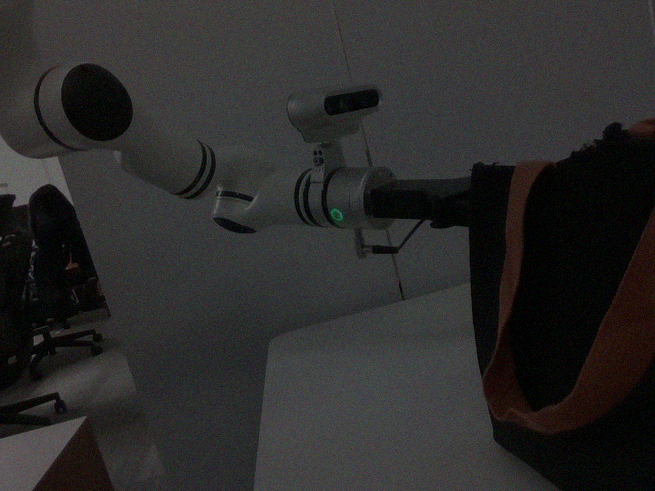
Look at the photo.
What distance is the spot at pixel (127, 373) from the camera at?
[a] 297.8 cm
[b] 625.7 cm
[a]

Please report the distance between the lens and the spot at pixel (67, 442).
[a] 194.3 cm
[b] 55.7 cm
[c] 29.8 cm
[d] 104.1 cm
[d]

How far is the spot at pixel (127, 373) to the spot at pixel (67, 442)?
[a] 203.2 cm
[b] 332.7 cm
[a]

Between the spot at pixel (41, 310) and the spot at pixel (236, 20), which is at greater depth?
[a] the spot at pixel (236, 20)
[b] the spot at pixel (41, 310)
[b]

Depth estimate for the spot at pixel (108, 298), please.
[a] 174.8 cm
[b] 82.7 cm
[b]

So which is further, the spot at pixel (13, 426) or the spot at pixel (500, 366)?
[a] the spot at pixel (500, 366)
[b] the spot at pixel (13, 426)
[b]

